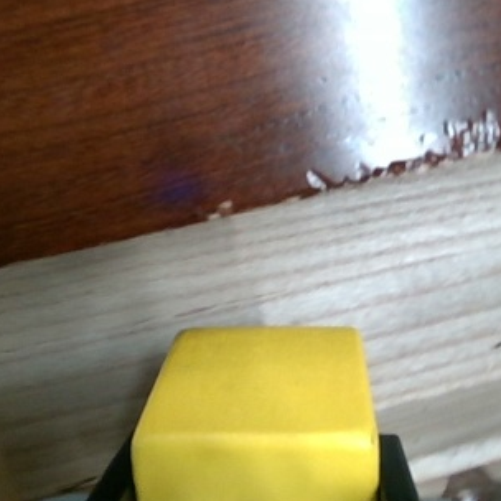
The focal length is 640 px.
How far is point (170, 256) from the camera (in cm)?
22.8
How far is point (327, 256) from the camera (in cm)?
23.8
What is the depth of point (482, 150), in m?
0.148
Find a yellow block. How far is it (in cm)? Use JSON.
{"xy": [252, 449], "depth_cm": 12.6}
